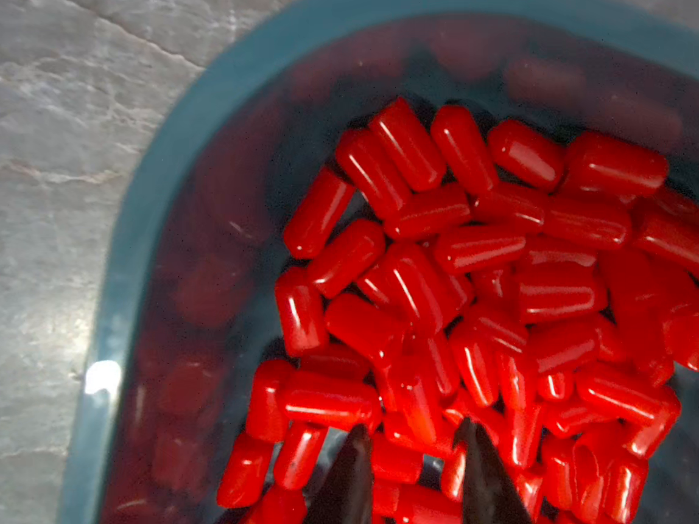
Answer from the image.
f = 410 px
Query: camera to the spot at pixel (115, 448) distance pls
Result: About 6.9 cm
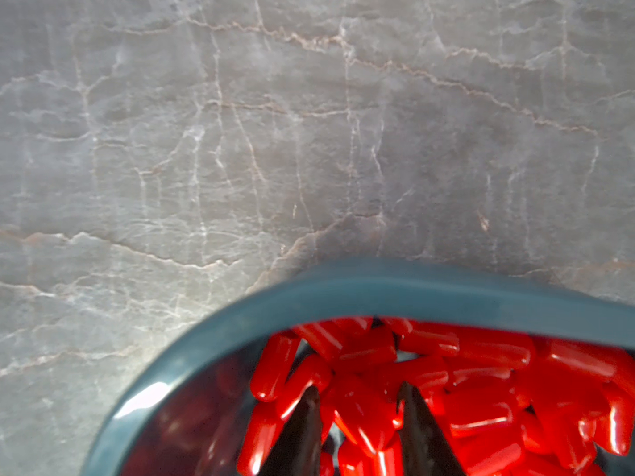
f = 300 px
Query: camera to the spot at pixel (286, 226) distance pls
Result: About 11.1 cm
